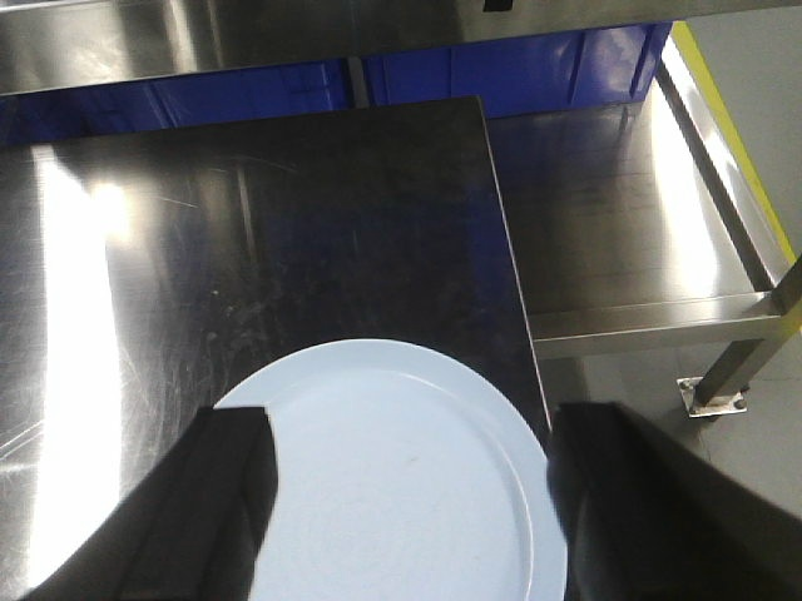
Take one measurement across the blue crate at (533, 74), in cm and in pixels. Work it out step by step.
True span ≈ 43.5 cm
Endpoints: (368, 93), (657, 60)
Span in pixels = √((657 - 368)² + (93 - 60)²) = 291 px
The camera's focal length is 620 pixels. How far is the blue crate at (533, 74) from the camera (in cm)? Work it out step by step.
Depth = focal length · true span / span in pixels = 620 · 43.5 / 291 = 92.7 cm
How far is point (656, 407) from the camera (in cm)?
107.1
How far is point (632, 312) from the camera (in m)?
0.805
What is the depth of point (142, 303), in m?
0.377
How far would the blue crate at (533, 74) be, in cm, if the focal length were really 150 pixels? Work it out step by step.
Depth = focal length · true span / span in pixels = 150 · 43.5 / 291 = 22.4 cm
